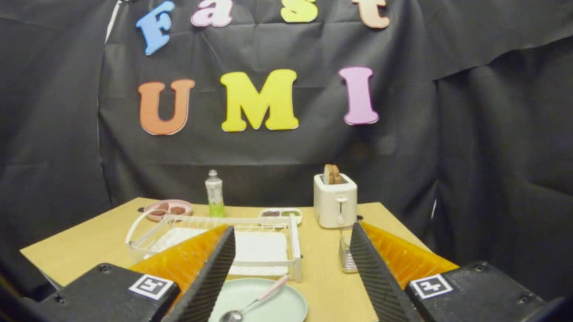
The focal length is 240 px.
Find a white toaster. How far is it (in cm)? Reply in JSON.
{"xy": [334, 199], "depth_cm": 72.8}
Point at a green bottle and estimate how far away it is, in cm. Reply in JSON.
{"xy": [215, 194], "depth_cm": 80.3}
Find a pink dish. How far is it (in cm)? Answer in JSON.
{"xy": [168, 208], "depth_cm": 82.4}
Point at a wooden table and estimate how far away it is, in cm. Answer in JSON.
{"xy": [334, 306], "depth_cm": 32.8}
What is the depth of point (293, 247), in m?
0.483
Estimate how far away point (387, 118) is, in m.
1.064
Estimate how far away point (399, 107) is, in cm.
106.1
